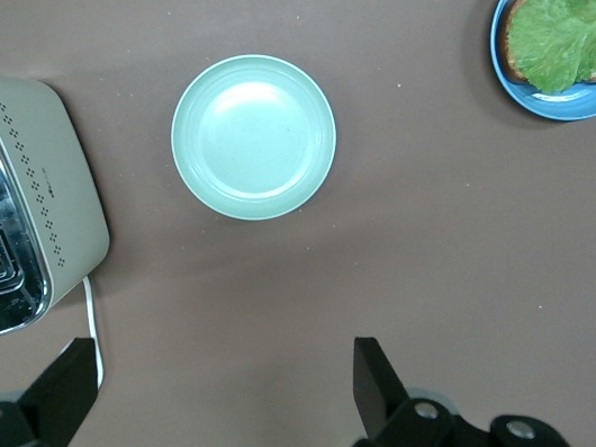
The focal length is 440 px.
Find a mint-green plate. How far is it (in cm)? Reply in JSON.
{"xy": [253, 136], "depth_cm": 54.3}
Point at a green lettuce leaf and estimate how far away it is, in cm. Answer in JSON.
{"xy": [566, 32], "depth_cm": 47.2}
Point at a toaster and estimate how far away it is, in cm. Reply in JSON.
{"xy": [37, 178], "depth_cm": 42.3}
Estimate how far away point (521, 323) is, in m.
0.583
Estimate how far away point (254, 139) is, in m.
0.543
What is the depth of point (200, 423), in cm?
61.9
